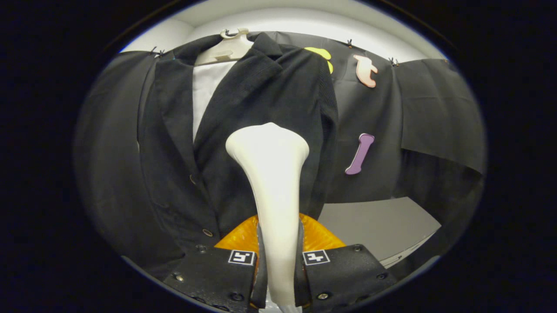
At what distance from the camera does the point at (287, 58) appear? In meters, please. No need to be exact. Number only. 0.18
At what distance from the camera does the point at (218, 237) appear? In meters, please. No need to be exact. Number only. 0.19
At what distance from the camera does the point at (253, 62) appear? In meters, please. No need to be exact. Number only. 0.16
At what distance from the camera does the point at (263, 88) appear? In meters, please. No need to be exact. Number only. 0.17
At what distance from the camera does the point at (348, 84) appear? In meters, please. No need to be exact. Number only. 0.62
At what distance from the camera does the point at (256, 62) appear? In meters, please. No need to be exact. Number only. 0.16
